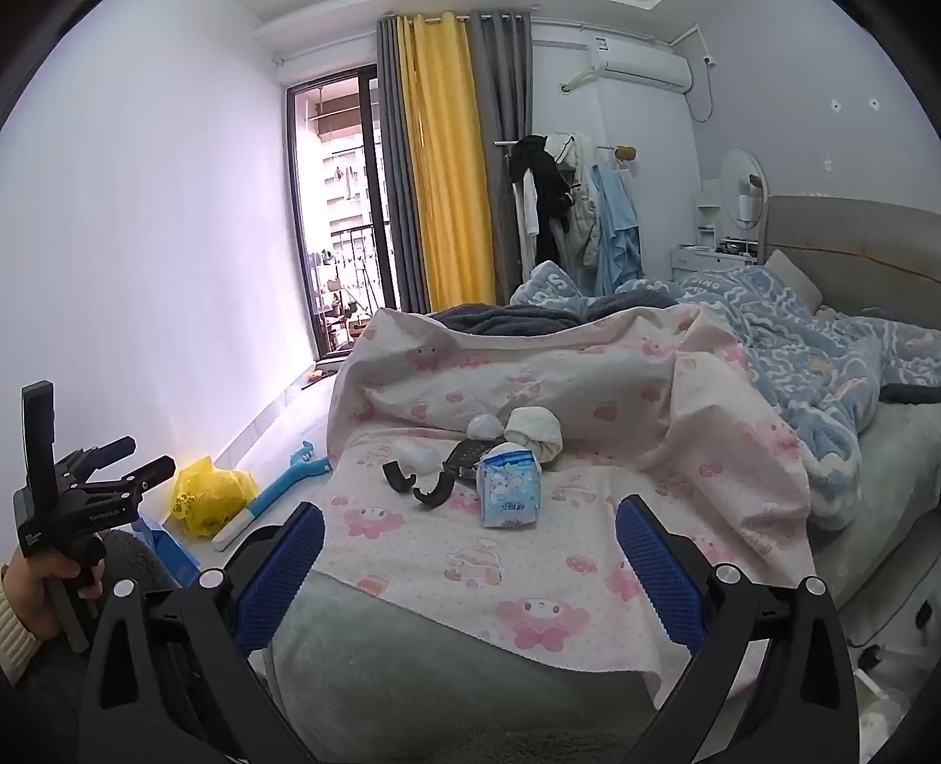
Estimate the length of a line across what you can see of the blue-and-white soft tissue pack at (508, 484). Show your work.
Actual span ≈ 6.4 cm
Opposite edges: (476, 484), (540, 484)
Apparent span = 540 - 476 = 64 px
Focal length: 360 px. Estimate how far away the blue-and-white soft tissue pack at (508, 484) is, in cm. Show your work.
Depth = focal length * actual span / apparent span = 360 * 6.4 / 64 = 36.0 cm
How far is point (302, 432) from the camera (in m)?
1.62
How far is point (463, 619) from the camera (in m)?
0.25
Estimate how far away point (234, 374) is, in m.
1.47
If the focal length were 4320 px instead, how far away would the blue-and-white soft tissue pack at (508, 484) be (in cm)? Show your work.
Depth = focal length * actual span / apparent span = 4320 * 6.4 / 64 = 432.0 cm
